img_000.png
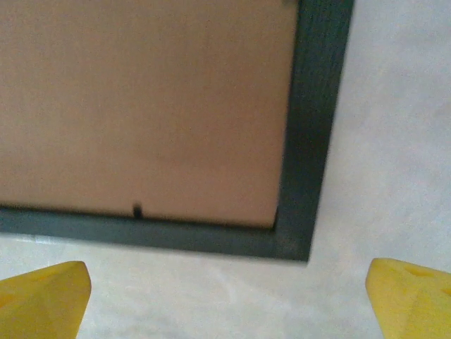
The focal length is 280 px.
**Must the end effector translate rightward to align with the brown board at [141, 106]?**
no

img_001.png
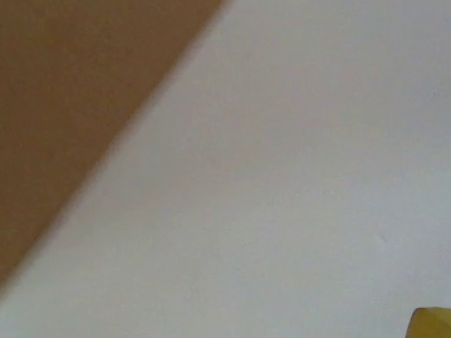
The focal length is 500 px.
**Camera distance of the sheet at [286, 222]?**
263 millimeters

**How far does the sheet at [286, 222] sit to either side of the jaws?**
right: 71 millimeters

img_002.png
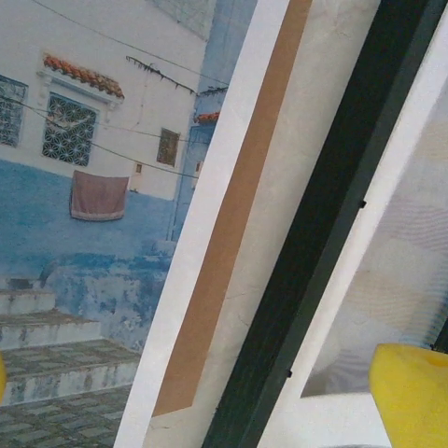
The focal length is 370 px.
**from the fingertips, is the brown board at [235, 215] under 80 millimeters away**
no

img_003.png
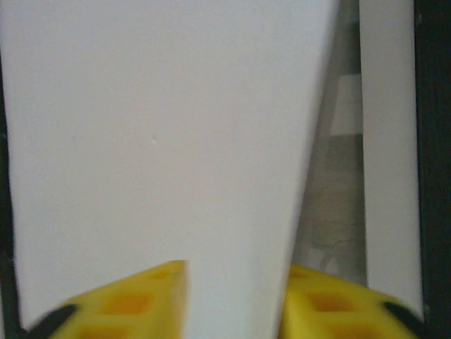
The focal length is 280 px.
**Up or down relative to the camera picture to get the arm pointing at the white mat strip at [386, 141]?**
up

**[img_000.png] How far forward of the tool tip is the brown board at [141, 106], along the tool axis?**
71 millimeters

